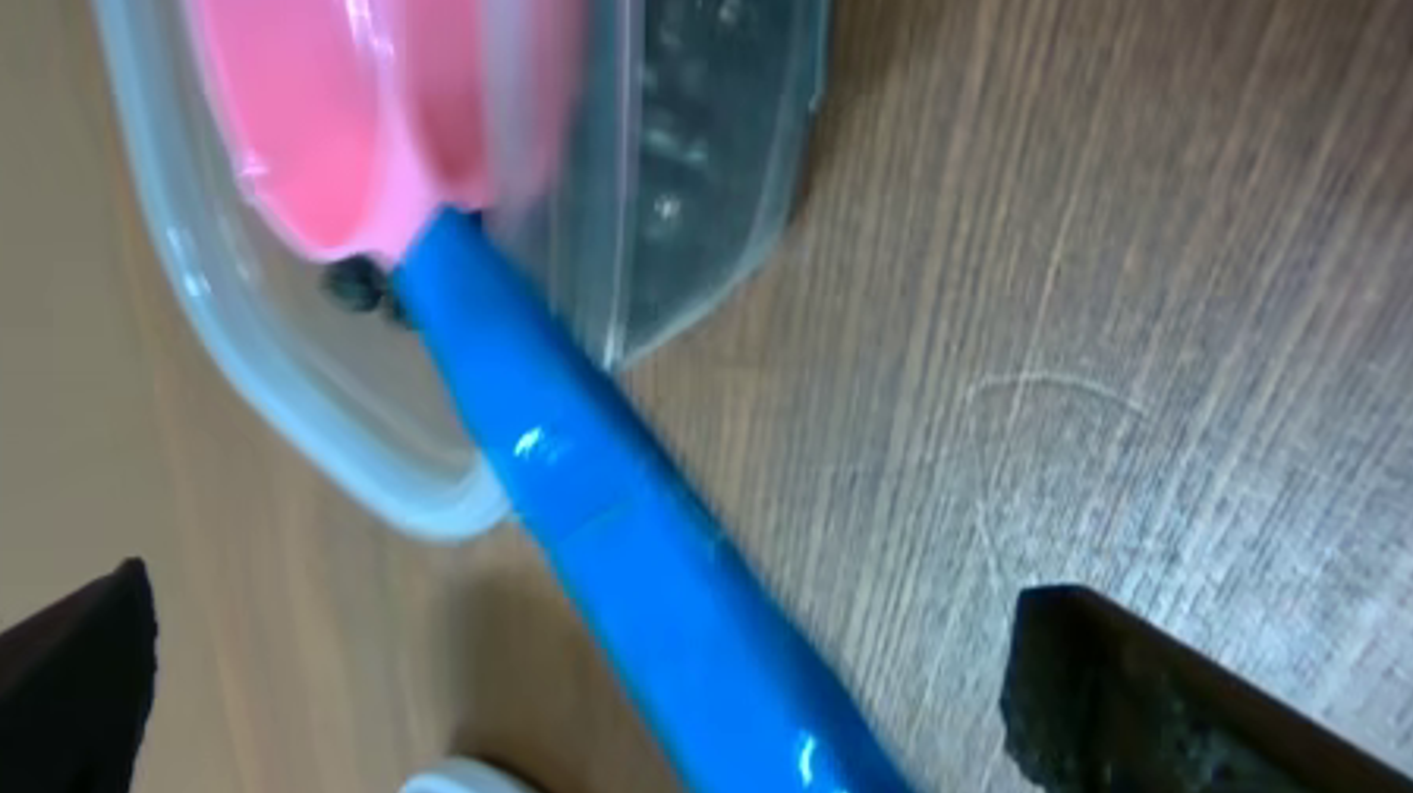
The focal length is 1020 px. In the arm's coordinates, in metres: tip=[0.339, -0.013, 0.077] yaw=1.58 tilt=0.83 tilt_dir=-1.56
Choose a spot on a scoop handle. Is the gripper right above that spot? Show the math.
Scoop handle: at (750, 712)
Where the gripper would land: (604, 624)
Offset right in the image ≈ 0.018 m
Offset up in the image ≈ 0.004 m
Image right, in the arm's axes = (cos(yaw), sin(yaw)) = (cos(1.58), sin(1.58)) = (-0.009, 1.000)
Image up, in the arm's axes = (-sin(yaw), cos(yaw)) = (-1.000, -0.009)
Move = offset right * image right + offset up * image up = 0.018 * (-0.009, 1.000) + 0.004 * (-1.000, -0.009) = (-0.004, 0.018) m
New position = tip + move = (0.339, -0.013) + (-0.004, 0.018) = (0.335, 0.005) m
Distance to move = sqrt((-0.004)^2 + 0.018^2) = 0.018 m
Lined up (within 0.02 m)? 0.018 < 0.02, so yes
